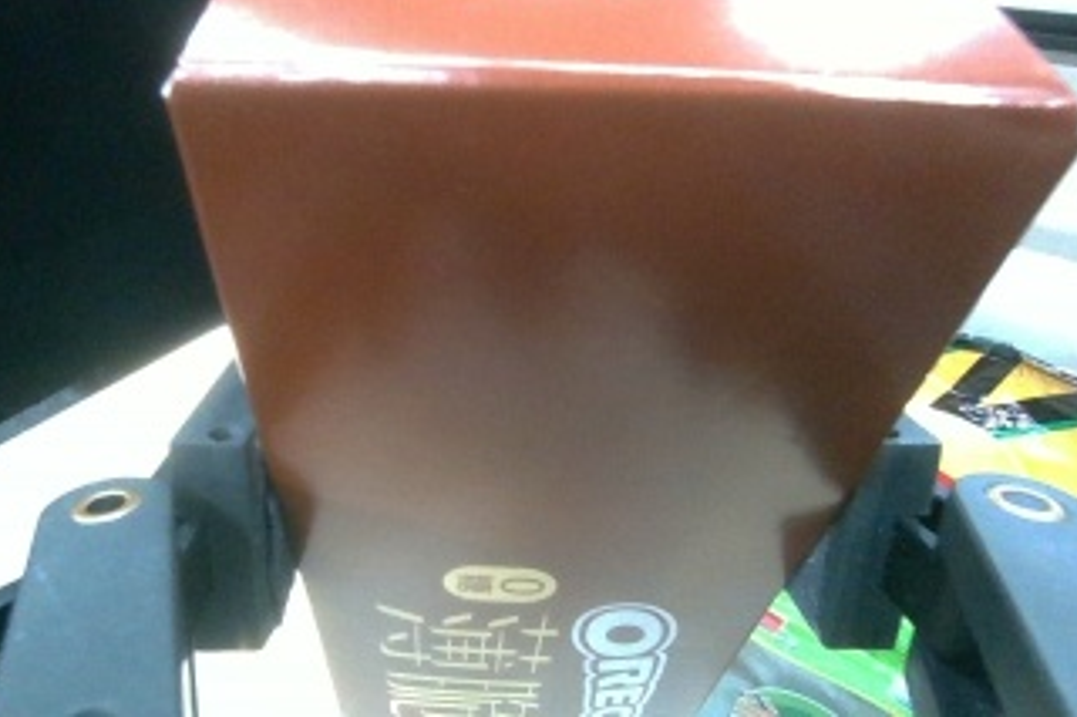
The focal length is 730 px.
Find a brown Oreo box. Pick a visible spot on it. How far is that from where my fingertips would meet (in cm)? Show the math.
Where the fingertips would meet: at (511, 357), depth: about 11.2 cm
Brown Oreo box: at (624, 159), depth: about 4.5 cm
Forward = object depth - fingertip depth = 4.5 - 11.2 = -6.7 cm
Right of the fingertips: about 0.2 cm
Down from the fingertips: about -1.6 cm
Distance = sqrt(forward^2 + right^2 + down^2) = sqrt((-6.7)^2 + 0.2^2 + (-1.6)^2) = 6.9 cm
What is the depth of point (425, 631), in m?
0.090
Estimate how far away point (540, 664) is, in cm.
9.6
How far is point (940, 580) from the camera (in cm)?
6.8
